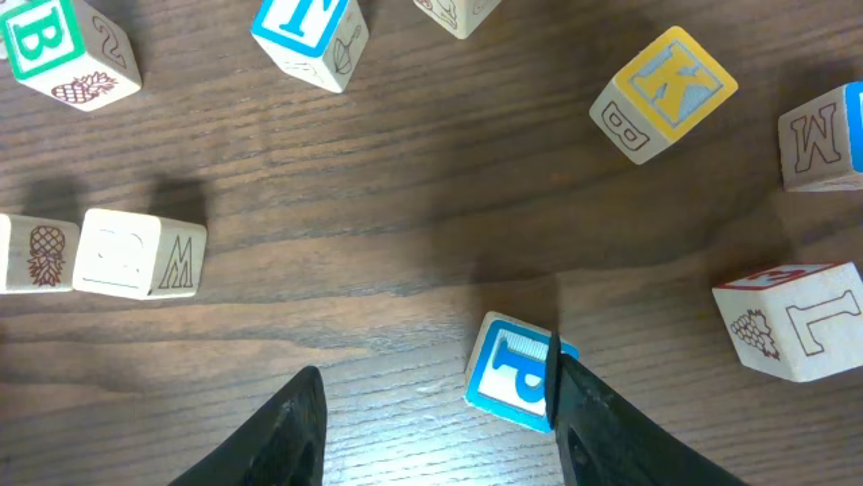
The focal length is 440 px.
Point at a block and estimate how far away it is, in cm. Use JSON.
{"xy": [669, 88], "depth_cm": 14.4}
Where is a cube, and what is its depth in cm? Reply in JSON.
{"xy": [310, 33], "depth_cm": 15.6}
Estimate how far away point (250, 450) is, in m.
0.063
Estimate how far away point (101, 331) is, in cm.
18.5
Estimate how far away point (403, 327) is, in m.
0.175
